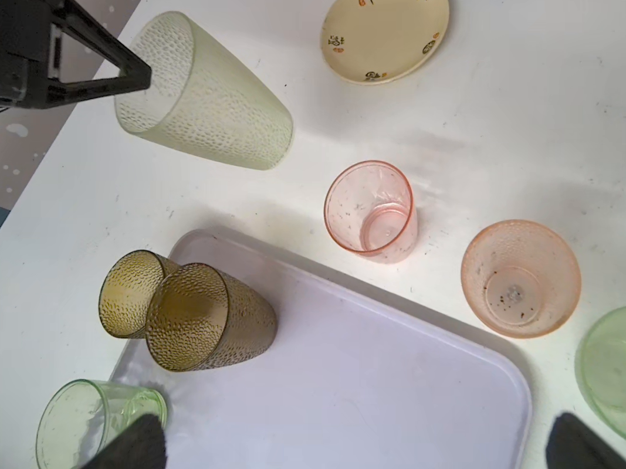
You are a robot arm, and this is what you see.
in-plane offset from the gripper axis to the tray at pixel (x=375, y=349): Right 0.015 m and down 0.170 m
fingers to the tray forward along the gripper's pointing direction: 0.198 m
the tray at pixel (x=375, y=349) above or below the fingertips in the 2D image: Above
